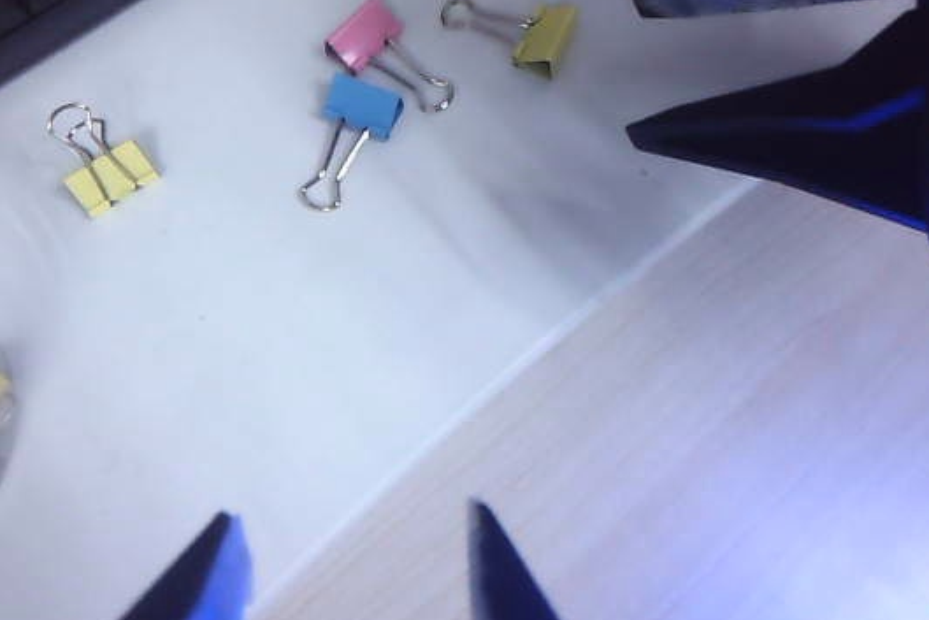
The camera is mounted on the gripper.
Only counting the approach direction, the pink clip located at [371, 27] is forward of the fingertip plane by 224 millimetres.
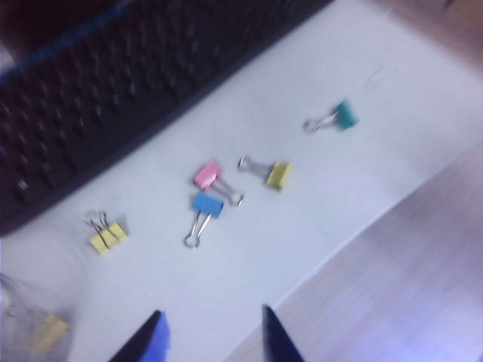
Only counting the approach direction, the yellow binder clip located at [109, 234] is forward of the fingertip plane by 170 millimetres.
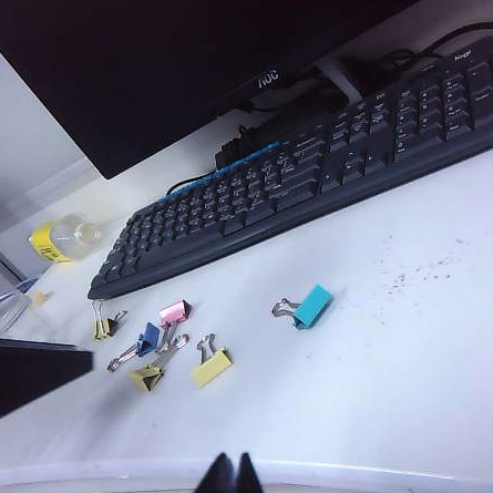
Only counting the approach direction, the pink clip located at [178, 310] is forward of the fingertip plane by 261 millimetres.
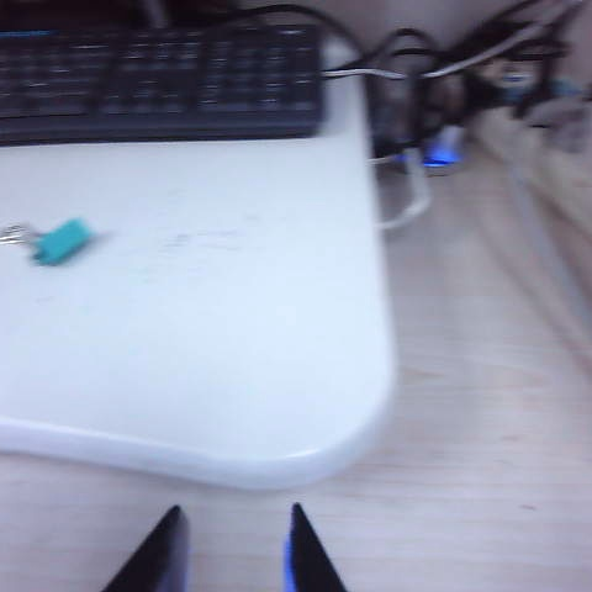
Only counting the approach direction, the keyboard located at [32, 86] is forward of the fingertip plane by 326 millimetres.
